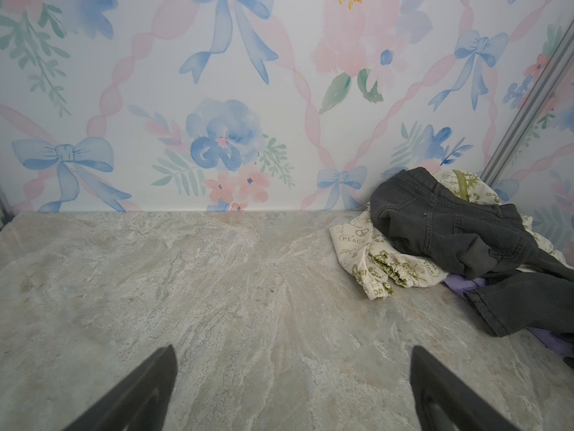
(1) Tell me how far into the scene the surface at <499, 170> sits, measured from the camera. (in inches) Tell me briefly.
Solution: 28.8 inches or so.
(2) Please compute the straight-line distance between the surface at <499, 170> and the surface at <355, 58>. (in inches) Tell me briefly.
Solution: roughly 23.2 inches
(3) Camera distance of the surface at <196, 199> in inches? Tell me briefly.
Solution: It's roughly 21.4 inches from the lens.
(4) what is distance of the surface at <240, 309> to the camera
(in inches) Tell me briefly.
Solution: 13.7 inches or so.
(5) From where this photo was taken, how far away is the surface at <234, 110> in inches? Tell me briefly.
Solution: Around 18.9 inches.
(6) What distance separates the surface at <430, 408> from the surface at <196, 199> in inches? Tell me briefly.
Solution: Roughly 21.1 inches.
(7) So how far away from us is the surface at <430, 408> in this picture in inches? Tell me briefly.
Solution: Somewhere near 3.1 inches.
